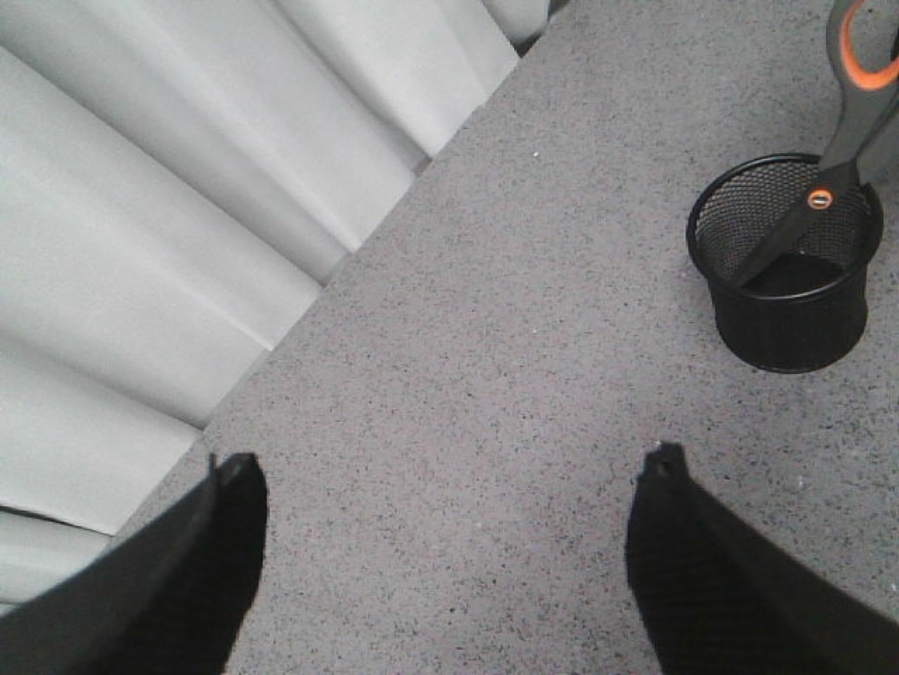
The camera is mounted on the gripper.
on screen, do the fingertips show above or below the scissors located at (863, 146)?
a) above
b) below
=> b) below
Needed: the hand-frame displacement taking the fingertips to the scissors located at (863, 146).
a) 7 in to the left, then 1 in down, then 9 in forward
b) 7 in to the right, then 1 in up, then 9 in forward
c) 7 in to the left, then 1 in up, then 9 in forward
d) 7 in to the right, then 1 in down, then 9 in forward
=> b) 7 in to the right, then 1 in up, then 9 in forward
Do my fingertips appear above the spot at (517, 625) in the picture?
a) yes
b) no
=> a) yes
